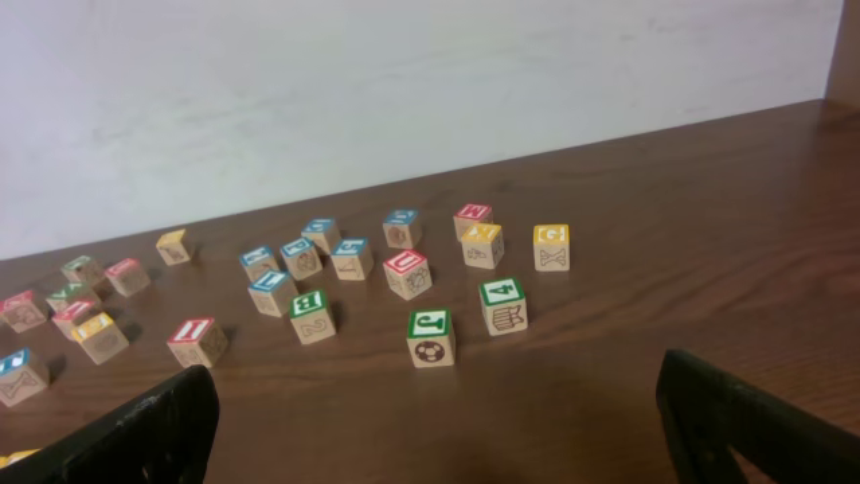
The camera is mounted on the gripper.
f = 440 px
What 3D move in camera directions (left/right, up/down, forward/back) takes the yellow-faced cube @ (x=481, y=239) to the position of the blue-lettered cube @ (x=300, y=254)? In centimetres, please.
17.8 left, 1.5 down, 4.5 forward

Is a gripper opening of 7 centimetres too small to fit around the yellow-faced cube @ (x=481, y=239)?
No.

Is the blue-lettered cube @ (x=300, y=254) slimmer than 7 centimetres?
Yes.

